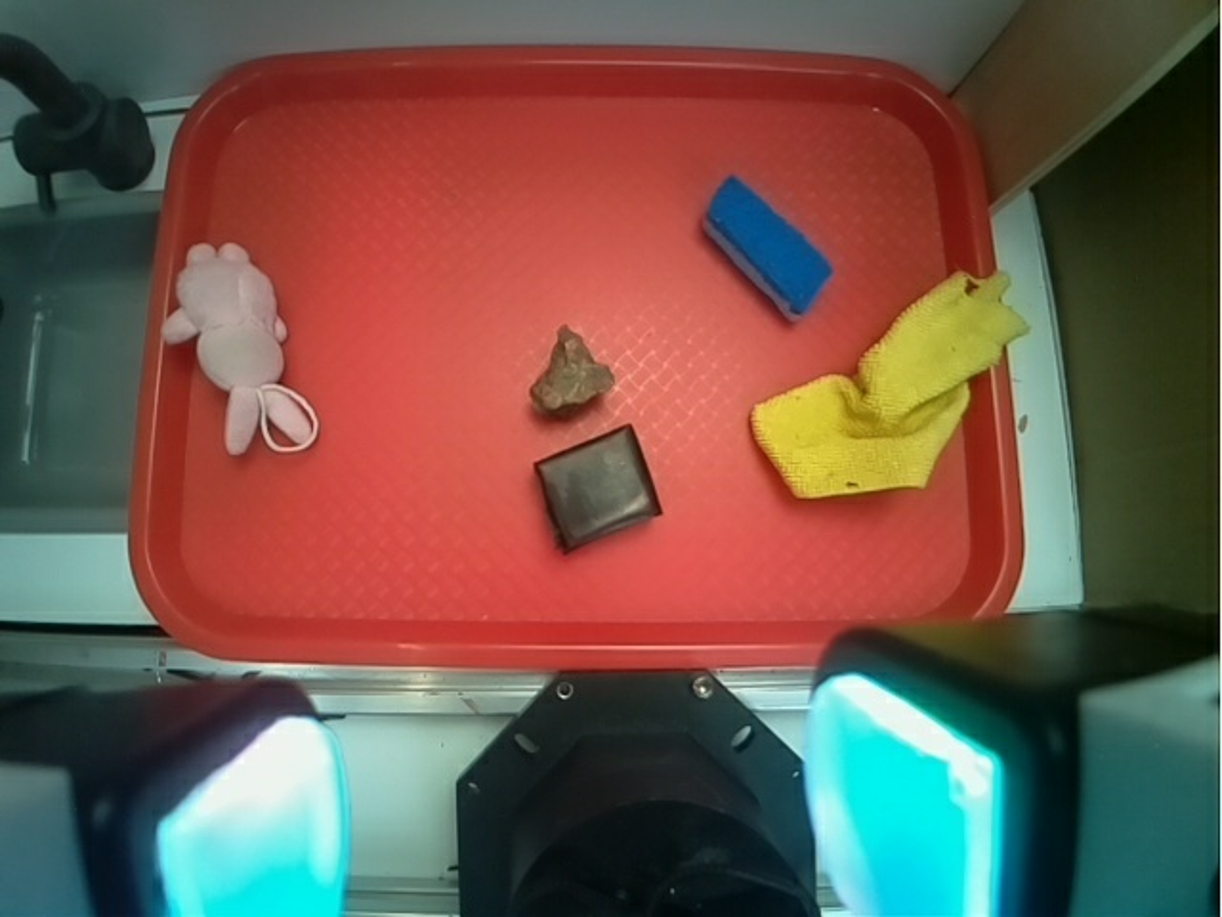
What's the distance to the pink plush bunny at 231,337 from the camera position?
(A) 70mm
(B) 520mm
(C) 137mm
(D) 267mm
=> D
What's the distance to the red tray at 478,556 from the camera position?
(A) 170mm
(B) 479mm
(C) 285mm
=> C
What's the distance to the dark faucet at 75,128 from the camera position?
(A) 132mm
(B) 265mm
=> B
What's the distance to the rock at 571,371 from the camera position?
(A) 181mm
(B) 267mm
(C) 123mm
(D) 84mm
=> B
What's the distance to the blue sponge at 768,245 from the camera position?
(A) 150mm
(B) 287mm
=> B
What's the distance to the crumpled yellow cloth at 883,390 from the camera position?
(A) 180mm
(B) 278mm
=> B
